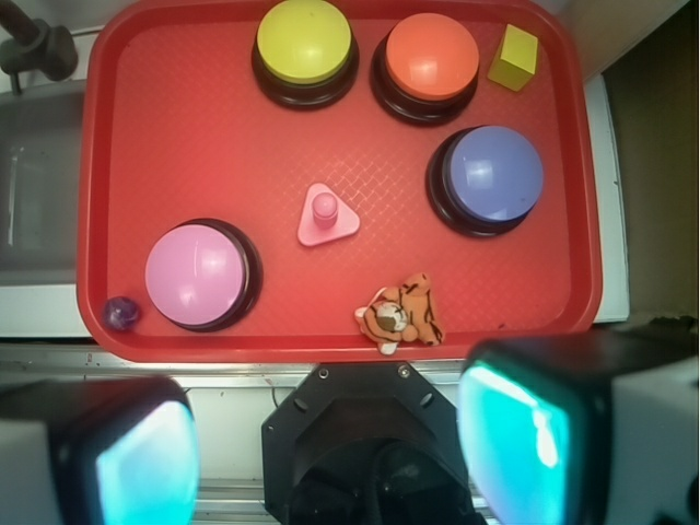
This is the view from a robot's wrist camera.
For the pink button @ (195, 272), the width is 6.8 cm.
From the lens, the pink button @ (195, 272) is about 24.1 cm away.
